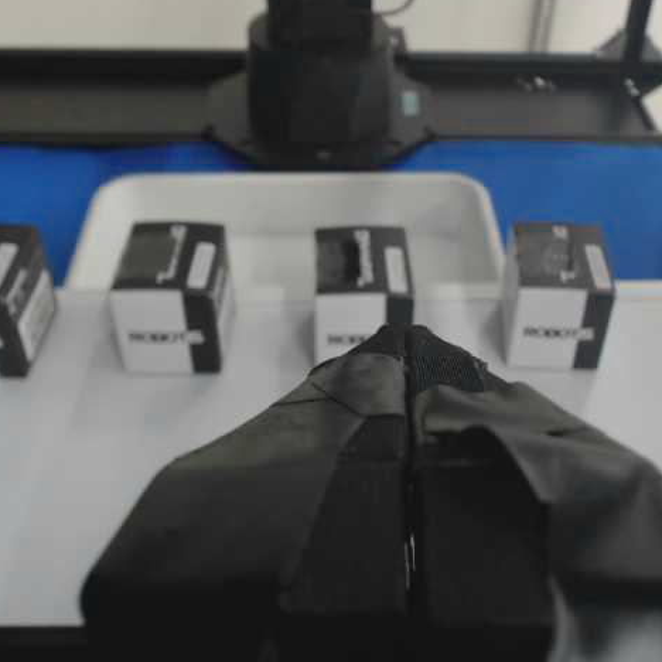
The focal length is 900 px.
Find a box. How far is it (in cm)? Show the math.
Position in the image: (173, 290)
Endpoints: (172, 224), (172, 372)
Size in pixels = 372 - 224 = 148 px
True size: about 7.8 cm
Depth = focal length * true size / size in pixels = 900 * 7.8 / 148 = 47.4 cm
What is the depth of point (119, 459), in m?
0.428
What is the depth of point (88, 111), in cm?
84.2
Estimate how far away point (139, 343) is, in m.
0.455
